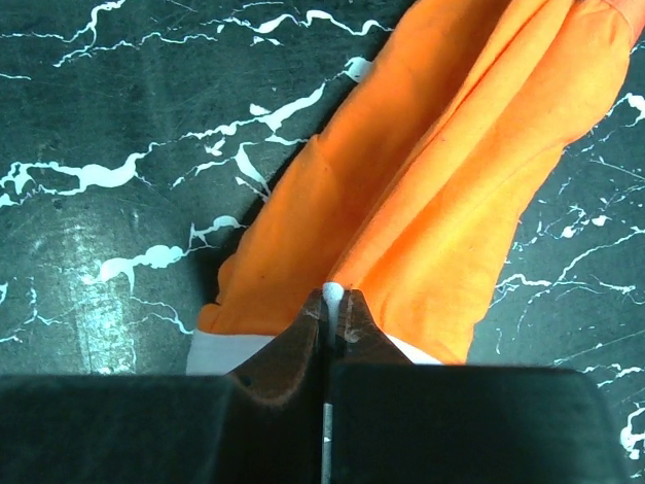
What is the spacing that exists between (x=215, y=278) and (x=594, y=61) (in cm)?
17.5

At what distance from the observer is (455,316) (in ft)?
0.59

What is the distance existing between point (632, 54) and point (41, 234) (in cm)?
28.4

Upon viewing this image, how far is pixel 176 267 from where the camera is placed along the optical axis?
6.84 inches

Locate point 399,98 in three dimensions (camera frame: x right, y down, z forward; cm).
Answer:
(3.1, -5.8, 17.9)

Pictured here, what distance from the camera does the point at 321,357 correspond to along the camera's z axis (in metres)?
0.09

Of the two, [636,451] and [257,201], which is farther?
[636,451]

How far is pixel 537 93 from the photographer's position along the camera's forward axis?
0.561 feet

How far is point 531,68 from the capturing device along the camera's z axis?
0.17 meters

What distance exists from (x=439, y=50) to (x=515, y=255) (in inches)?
4.07

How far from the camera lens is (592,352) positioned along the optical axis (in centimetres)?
23.3

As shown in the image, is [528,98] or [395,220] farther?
[528,98]

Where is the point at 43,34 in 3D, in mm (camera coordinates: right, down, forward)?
(-93, -69, 156)

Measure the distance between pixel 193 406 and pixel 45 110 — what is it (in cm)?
16.1

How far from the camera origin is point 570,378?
0.107 feet

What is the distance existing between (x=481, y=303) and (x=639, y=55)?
16.6 centimetres

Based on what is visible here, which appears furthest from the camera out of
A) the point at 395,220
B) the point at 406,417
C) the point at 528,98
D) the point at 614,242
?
the point at 614,242

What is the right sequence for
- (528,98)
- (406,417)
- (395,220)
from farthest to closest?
(528,98), (395,220), (406,417)

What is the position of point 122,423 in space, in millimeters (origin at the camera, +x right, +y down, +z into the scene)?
(-14, 13, 33)

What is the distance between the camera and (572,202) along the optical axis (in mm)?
220

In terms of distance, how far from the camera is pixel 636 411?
0.811 feet

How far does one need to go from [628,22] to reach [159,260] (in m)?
0.21
